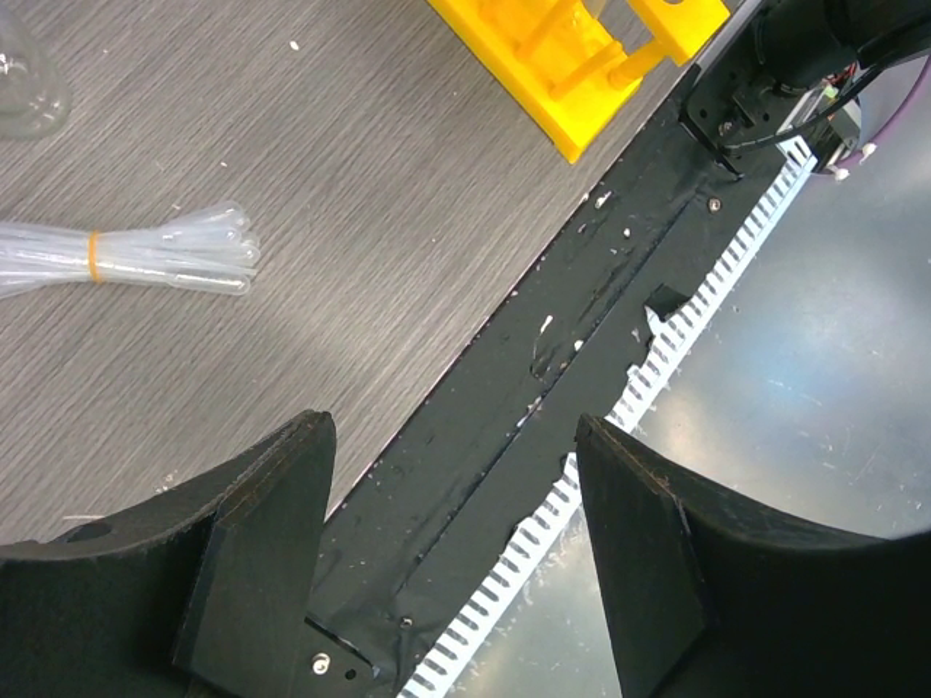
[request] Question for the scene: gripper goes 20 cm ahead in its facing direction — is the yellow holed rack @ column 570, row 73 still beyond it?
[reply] yes
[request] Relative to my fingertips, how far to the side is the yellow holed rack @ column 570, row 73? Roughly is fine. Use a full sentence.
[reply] With respect to the gripper tips, the lateral displacement of the yellow holed rack @ column 570, row 73 is 7 cm right.
